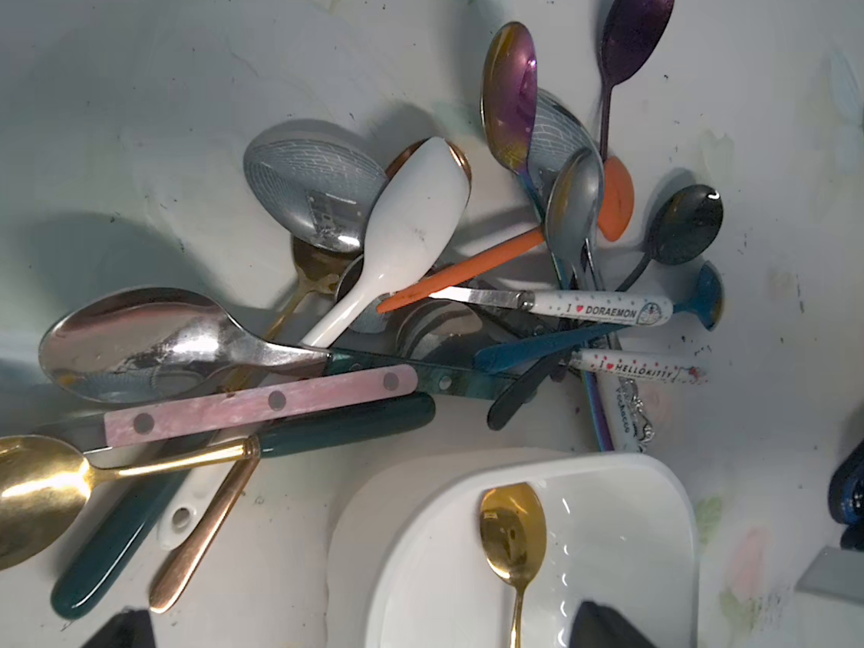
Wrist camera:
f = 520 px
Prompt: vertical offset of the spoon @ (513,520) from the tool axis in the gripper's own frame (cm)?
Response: Down by 10.6cm.

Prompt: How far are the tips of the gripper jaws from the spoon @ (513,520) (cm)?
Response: About 17.2cm.

